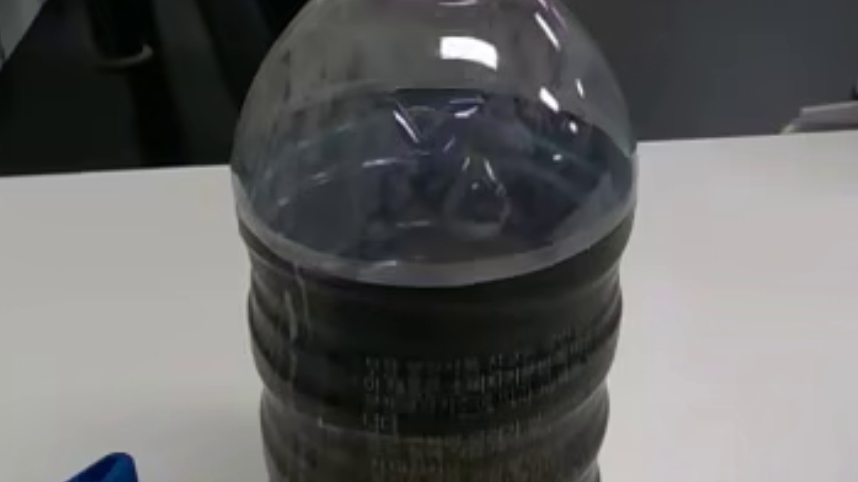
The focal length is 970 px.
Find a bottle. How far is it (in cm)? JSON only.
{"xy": [433, 205], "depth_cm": 13.6}
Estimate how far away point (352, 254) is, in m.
0.138
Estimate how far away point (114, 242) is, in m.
0.358
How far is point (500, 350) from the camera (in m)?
0.149
